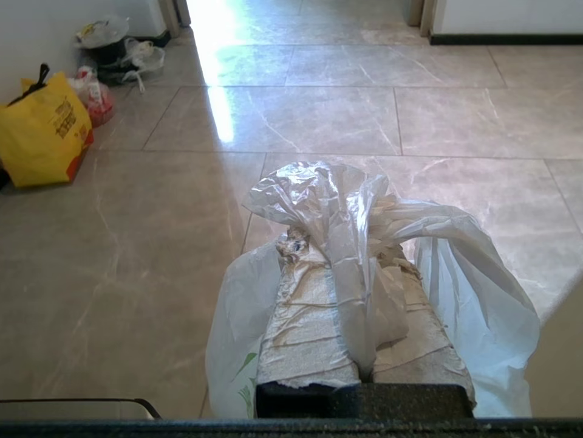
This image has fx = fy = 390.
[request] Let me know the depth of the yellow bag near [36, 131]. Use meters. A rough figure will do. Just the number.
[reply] 1.09
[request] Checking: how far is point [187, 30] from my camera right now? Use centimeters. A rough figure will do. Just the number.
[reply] 199
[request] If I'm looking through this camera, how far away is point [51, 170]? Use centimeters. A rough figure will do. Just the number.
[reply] 115
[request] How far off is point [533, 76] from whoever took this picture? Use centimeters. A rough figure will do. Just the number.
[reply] 148
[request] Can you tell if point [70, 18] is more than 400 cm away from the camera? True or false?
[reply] False.
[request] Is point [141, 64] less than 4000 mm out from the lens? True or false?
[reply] True.
